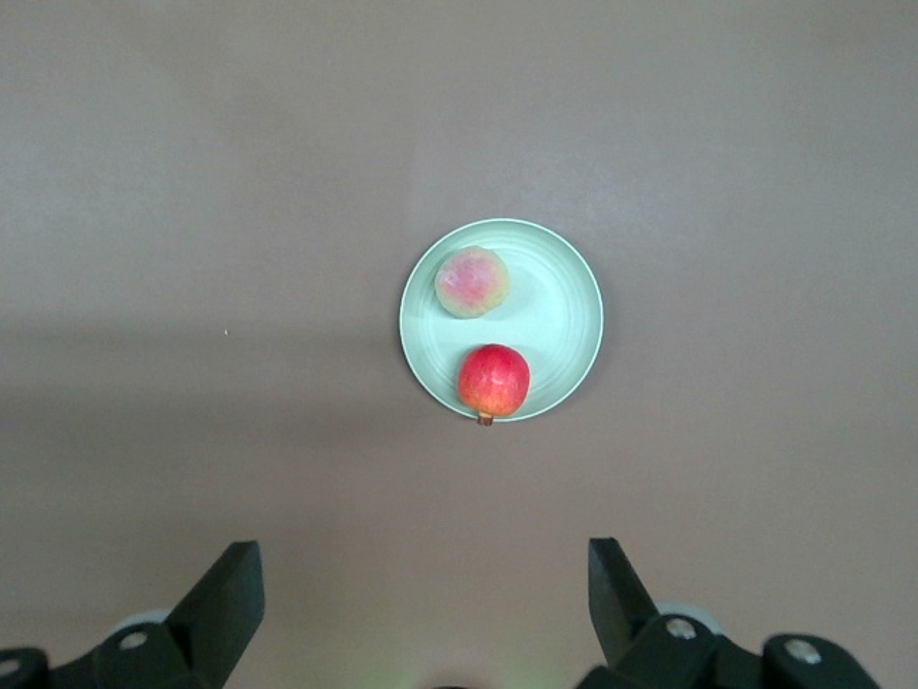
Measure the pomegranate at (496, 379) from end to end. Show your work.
Real size ≈ 7.9 cm
Opposite edges: (464, 403), (524, 359)
Apparent size = √((524 - 464)² + (403 - 359)²) = 74 px
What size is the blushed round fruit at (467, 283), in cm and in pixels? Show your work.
Real size ≈ 7.7 cm
Opposite edges: (439, 301), (503, 262)
Apparent size = √((503 - 439)² + (301 - 262)²) = 75 px
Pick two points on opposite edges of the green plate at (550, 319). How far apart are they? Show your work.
Real size ≈ 22.4 cm
Opposite edges: (402, 303), (602, 335)
Apparent size = √((602 - 402)² + (335 - 303)²) = 203 px
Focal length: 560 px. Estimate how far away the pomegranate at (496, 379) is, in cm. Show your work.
Depth = focal length × real size / apparent size = 560 × 7.9 / 74 = 59.8 cm
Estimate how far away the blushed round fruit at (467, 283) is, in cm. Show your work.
Depth = focal length × real size / apparent size = 560 × 7.7 / 75 = 57.5 cm
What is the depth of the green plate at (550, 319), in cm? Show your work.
Depth = focal length × real size / apparent size = 560 × 22.4 / 203 = 61.8 cm
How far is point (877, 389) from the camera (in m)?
0.638
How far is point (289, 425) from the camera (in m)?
0.654
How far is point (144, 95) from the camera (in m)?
0.600
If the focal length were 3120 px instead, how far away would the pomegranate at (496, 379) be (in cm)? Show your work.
Depth = focal length × real size / apparent size = 3120 × 7.9 / 74 = 333.1 cm
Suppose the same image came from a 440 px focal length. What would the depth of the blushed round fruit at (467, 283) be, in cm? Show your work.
Depth = focal length × real size / apparent size = 440 × 7.7 / 75 = 45.2 cm
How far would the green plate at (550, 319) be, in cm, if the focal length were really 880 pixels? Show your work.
Depth = focal length × real size / apparent size = 880 × 22.4 / 203 = 97.1 cm
